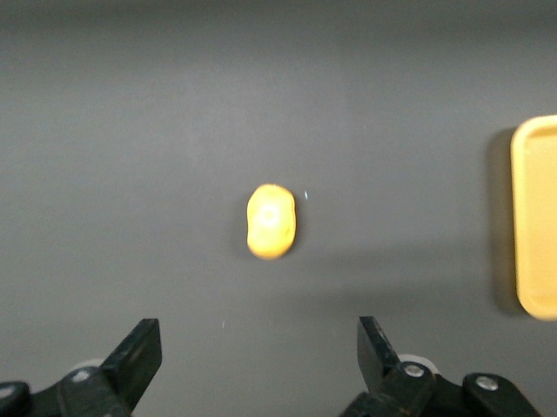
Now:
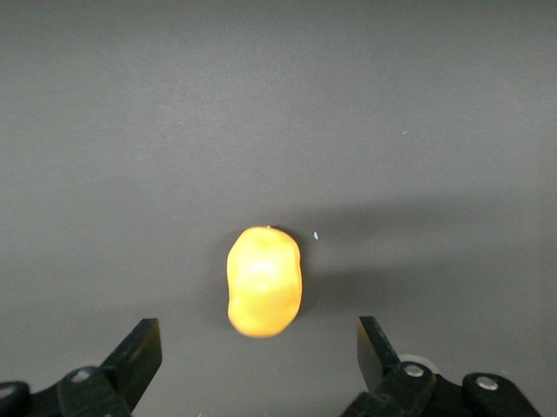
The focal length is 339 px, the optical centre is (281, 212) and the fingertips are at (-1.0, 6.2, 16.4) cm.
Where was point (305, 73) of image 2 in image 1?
[299, 88]
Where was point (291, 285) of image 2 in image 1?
[288, 220]
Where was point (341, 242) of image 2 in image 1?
[323, 201]
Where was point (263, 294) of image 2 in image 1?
[270, 226]
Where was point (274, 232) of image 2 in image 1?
[278, 188]
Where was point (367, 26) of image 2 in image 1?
[340, 59]
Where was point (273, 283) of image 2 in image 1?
[277, 219]
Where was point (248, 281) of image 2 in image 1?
[261, 217]
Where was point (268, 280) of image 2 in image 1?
[274, 217]
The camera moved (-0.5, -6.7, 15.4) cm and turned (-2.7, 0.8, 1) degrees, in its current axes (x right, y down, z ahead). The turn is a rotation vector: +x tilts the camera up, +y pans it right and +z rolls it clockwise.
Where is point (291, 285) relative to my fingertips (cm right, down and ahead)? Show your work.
Match in image 1: (288, 220)
Lens distortion: small
With the camera's turn undone = (288, 220) rotated by (2.7, -0.8, -1) degrees = (283, 204)
Disparity in y = 204 - 285 = -81 px
Pixels from centre = 204 - 212 = -8 px
Depth = (focal length * move down - pixels from centre * move ahead) / disparity = (339 * (-6.7) - (-8) * 15.4) / (-81) = (-2271.3 - (-123.2)) / (-81) = -2148.1 / (-81) = 26.5 cm
Right of the camera = (x - centre x) * depth / focal length = (291 - 281) * 26.5 / 339 = 0.8 cm
Down from the camera = (y - centre y) * depth / focal length = (285 - 212) * 26.5 / 339 = 5.7 cm
Offset = (right, down, depth) - fingertips = (0.8, 5.7, 26.5) - (-1.0, 6.2, 16.4) = (1.8, -0.5, 10.1) cm
Between the fingers? no
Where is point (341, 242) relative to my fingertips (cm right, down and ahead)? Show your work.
Match in image 1: (323, 201)
Lens distortion: small
With the camera's turn undone = (323, 201) rotated by (2.7, -0.8, -1) degrees = (318, 184)
Disparity in y = 184 - 242 = -58 px
Pixels from centre = 184 - 212 = -28 px
Depth = (focal length * move down - pixels from centre * move ahead) / disparity = (339 * (-6.7) - (-28) * 15.4) / (-58) = (-2271.3 - (-431.2)) / (-58) = -1840.1 / (-58) = 31.7 cm
Right of the camera = (x - centre x) * depth / focal length = (341 - 281) * 31.7 / 339 = 5.6 cm
Down from the camera = (y - centre y) * depth / focal length = (242 - 212) * 31.7 / 339 = 2.8 cm
Offset = (right, down, depth) - fingertips = (5.6, 2.8, 31.7) - (-1.0, 6.2, 16.4) = (6.6, -3.4, 15.3) cm
Between the fingers? no
